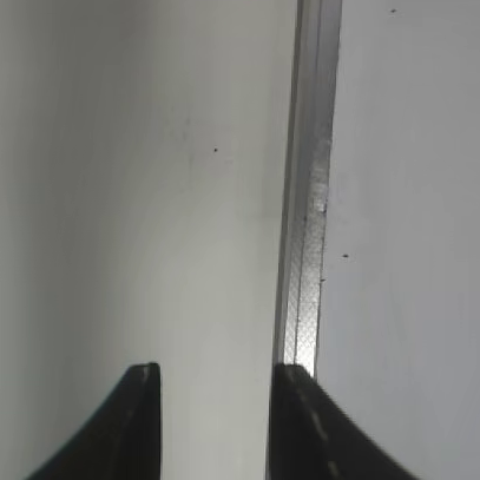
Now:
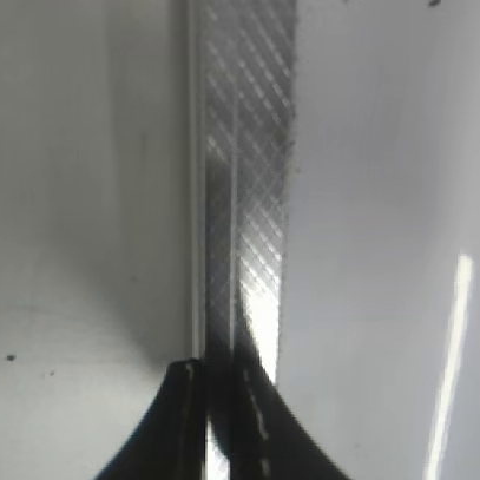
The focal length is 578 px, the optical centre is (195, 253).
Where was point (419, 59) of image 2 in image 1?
[389, 36]
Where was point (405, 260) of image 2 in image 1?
[388, 120]
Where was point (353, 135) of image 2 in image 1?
[364, 63]
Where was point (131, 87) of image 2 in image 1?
[281, 40]
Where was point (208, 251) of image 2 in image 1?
[303, 102]
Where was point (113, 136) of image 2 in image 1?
[272, 57]
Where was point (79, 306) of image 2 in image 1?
[249, 126]
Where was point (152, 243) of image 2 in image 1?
[281, 102]
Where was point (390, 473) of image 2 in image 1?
[385, 239]
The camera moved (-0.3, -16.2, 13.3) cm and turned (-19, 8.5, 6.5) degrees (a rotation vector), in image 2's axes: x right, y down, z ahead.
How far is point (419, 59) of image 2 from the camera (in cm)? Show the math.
In image 1: (389, 36)
Lens distortion: small
With the camera's turn undone = (389, 36) rotated by (19, -8.5, -6.5) degrees = (286, -231)
Parallax in y = -231 - 59 = -290 px
Pixels from centre = -231 - 253 = -484 px
Depth = (focal length · move down - pixels from centre · move ahead) / parallax = (578 · (-16.2) - (-484) · 13.3) / (-290) = (-9363.6 - (-6437.2)) / (-290) = -2926.4 / (-290) = 10.1 cm
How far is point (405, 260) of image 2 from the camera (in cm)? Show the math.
In image 1: (388, 120)
Lens distortion: small
With the camera's turn undone = (388, 120) rotated by (19, -8.5, -6.5) degrees = (288, -117)
Parallax in y = -117 - 260 = -377 px
Pixels from centre = -117 - 253 = -370 px
Depth = (focal length · move down - pixels from centre · move ahead) / parallax = (578 · (-16.2) - (-370) · 13.3) / (-377) = (-9363.6 - (-4921)) / (-377) = -4442.6 / (-377) = 11.8 cm
